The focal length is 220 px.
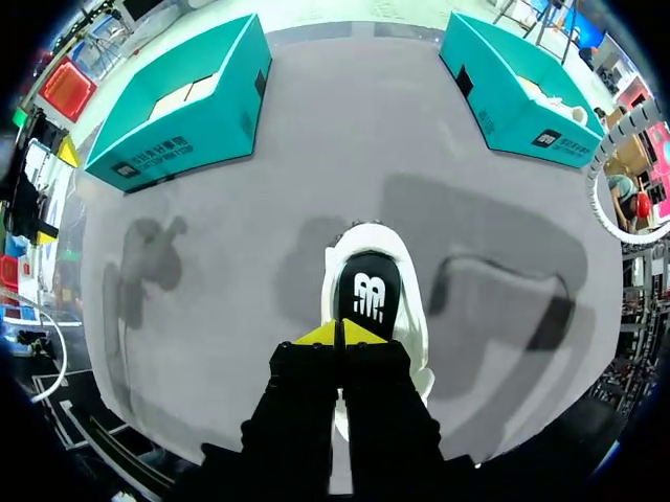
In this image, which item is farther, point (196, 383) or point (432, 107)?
point (432, 107)

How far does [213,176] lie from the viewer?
311 mm

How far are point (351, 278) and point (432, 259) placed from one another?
13.7 centimetres

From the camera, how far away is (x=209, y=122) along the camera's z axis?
8.69 inches

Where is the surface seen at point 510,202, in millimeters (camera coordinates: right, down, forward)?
(278, -63, 281)

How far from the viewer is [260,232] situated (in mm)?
289

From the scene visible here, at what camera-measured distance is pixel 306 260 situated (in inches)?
10.97

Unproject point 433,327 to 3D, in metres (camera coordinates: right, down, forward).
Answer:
(0.122, 0.113, 0.255)

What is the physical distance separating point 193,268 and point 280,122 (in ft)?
0.890

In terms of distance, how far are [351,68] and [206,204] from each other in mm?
371

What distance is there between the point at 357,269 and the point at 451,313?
0.544ft

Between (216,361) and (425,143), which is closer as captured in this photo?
(216,361)

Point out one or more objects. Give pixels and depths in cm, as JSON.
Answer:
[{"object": "shoe", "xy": [410, 315], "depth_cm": 17.9}, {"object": "black insole", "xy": [366, 298], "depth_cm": 19.8}]

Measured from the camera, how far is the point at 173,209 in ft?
0.998

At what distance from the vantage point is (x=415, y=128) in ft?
1.017

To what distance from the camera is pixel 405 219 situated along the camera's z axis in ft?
0.929

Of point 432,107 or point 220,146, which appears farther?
point 432,107

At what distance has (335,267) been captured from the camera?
18.6 cm
